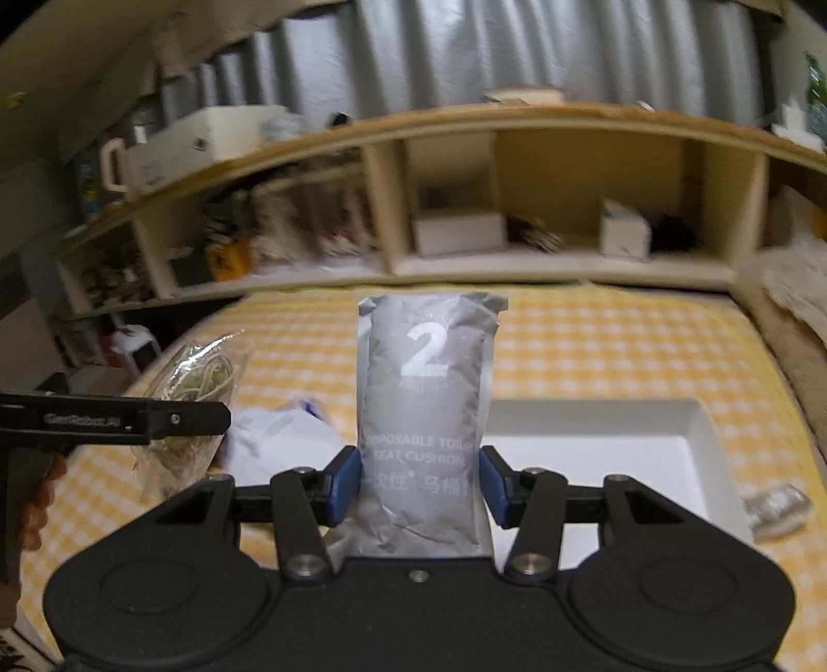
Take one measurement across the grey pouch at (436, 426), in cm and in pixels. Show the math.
Physical span ~ 4.5 cm
Opposite edges: (357, 422), (484, 429)
Apparent span = sqrt((484 - 357)**2 + (429 - 422)**2) = 127 px
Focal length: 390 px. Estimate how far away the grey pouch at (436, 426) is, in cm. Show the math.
Distance from the camera = focal length * physical span / apparent span = 390 * 4.5 / 127 = 13.8 cm
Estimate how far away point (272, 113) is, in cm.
71.6
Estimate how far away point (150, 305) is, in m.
0.894
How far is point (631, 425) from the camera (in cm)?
34.7
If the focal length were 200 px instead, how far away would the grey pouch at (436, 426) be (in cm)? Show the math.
Distance from the camera = focal length * physical span / apparent span = 200 * 4.5 / 127 = 7.1 cm
